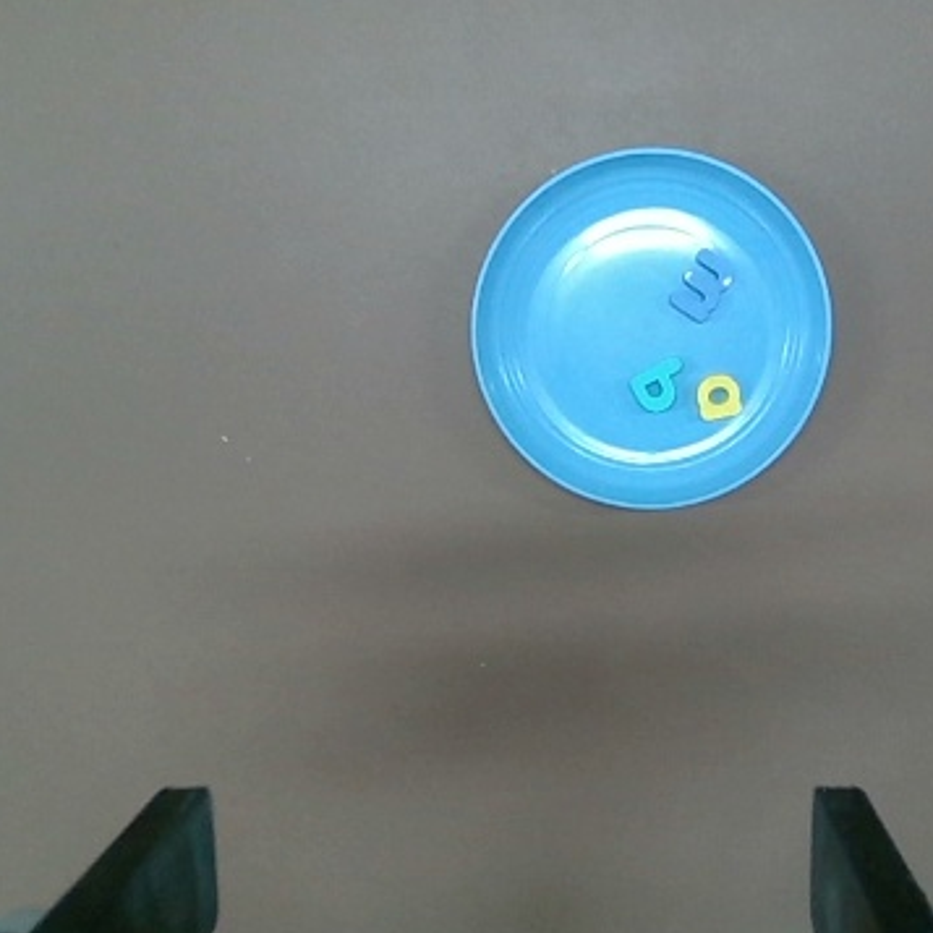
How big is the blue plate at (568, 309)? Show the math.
Real size ≈ 19.7 cm
Opposite edges: (471, 329), (832, 329)
Size in the image = 832 - 471 = 361 px
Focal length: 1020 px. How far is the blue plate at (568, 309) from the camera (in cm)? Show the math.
Distance from the camera = focal length × real size / size in the image = 1020 × 19.7 / 361 = 55.7 cm
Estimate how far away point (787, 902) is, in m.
0.624
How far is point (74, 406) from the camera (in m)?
0.585
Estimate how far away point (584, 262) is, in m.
0.567
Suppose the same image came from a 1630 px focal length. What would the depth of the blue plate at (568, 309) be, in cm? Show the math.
Distance from the camera = focal length × real size / size in the image = 1630 × 19.7 / 361 = 89.0 cm
